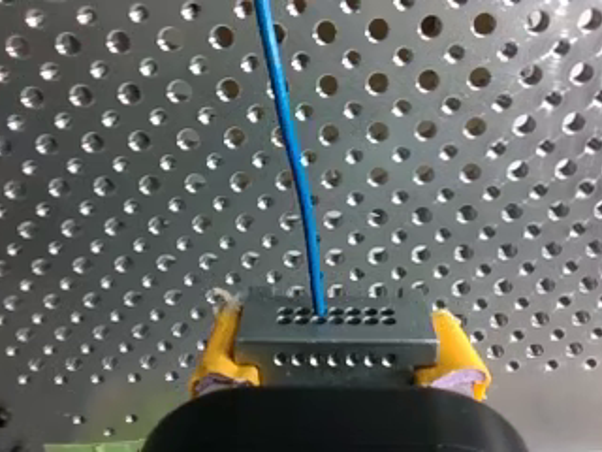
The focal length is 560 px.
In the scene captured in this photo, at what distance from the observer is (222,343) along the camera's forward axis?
0.432ft

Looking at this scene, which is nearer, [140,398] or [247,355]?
[247,355]

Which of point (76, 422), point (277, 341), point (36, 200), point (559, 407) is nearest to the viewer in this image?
point (277, 341)

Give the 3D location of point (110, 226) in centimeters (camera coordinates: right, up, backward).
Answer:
(-8.8, -0.1, -26.8)

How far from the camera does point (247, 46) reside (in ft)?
0.737

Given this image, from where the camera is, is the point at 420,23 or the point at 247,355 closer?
the point at 247,355

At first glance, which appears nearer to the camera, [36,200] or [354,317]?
[354,317]

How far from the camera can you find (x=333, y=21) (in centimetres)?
21.9

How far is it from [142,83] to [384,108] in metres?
0.098

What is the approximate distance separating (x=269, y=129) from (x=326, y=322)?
0.128 m

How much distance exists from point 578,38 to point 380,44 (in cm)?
7.6

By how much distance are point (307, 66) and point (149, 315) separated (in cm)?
14.7

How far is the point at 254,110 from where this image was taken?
0.784 feet

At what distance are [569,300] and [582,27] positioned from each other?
128 millimetres

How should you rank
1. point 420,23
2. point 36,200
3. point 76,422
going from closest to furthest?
point 420,23
point 36,200
point 76,422

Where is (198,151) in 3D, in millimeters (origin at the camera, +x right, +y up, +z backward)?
(-44, 32, -246)

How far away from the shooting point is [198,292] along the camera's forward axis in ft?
0.917

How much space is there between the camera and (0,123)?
0.805ft

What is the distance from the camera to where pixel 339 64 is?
0.226 m

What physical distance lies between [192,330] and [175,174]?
85 mm

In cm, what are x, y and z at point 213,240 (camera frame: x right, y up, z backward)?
(-4.1, -0.7, -26.5)

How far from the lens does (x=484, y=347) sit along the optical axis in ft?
0.938

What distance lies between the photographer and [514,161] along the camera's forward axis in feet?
0.785
